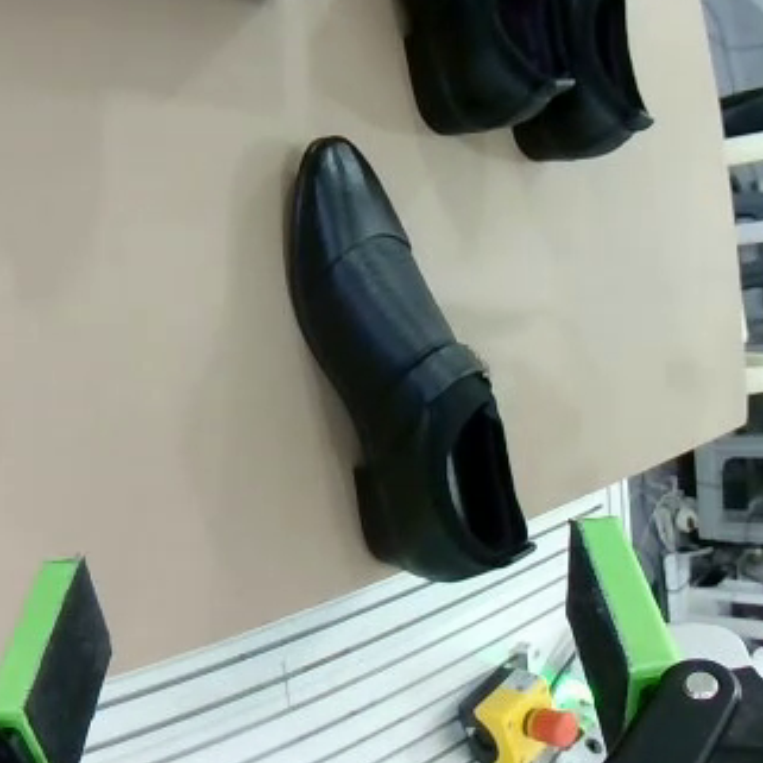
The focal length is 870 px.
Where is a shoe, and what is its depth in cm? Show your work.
Pixel: (443, 516)
Endpoints: (326, 138), (463, 576)
Span in pixels = √((463 − 326)² + (576 − 138)²) = 459 px
Physical span ≈ 26.5 cm
Depth = focal length × physical span ÷ span in pixels = 870 × 26.5 ÷ 459 = 50.2 cm
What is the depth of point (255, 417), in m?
0.49
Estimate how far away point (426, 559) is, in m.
0.49
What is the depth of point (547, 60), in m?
0.55
